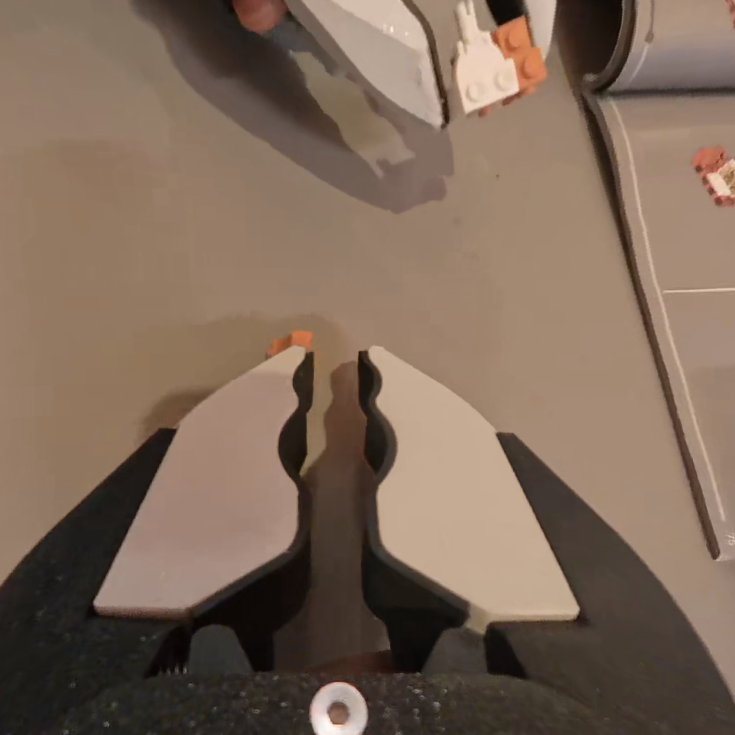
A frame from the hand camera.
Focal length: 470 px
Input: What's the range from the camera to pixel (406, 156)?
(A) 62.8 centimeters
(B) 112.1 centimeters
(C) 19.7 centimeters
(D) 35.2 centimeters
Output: (C)
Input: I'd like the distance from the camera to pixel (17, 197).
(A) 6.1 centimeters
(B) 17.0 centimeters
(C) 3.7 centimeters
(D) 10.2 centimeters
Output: (B)
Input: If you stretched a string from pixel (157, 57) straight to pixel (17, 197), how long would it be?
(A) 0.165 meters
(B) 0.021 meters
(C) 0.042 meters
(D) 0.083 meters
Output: (D)
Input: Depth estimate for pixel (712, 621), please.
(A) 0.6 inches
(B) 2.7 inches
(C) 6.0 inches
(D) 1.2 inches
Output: (C)
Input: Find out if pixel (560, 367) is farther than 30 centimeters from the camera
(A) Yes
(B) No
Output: (B)
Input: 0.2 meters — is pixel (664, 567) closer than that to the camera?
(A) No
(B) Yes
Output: (B)
